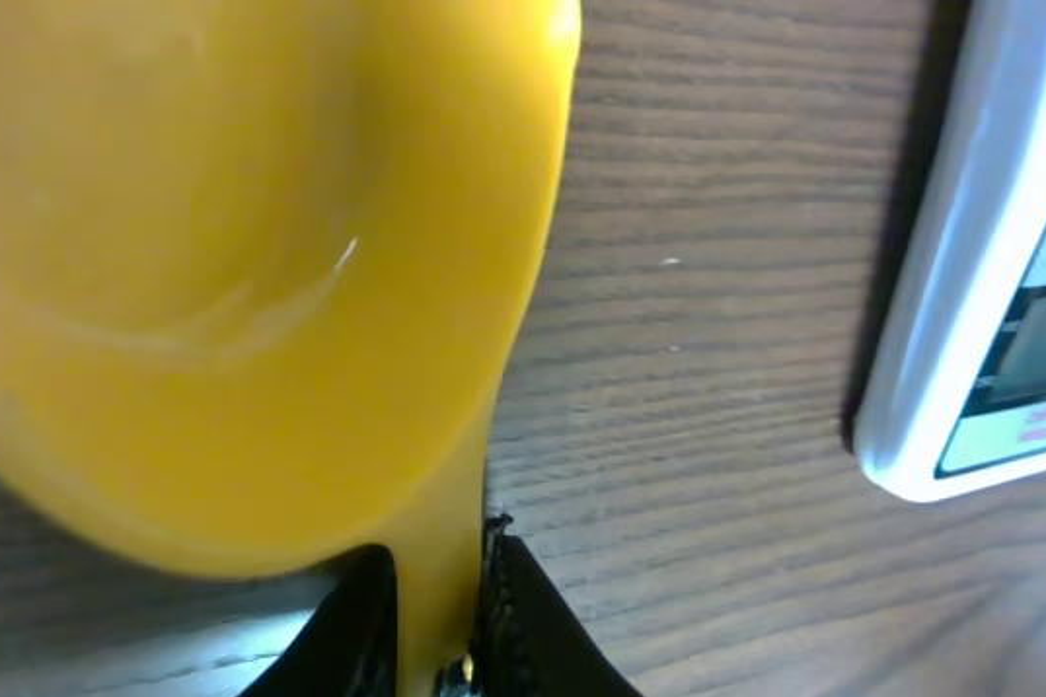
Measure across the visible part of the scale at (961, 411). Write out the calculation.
True size ≈ 7.9 cm
Edge pixels: (959, 63), (959, 493)
Size in the image = 493 − 63 = 430 px
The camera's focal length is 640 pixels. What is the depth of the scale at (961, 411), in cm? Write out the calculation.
Distance from the camera = focal length × true size ÷ size in the image = 640 × 7.9 ÷ 430 = 11.8 cm
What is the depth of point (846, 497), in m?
0.135
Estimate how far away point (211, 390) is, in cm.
7.4
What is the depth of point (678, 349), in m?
0.105
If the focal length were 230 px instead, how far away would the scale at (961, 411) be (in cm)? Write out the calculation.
Distance from the camera = focal length × true size ÷ size in the image = 230 × 7.9 ÷ 430 = 4.2 cm
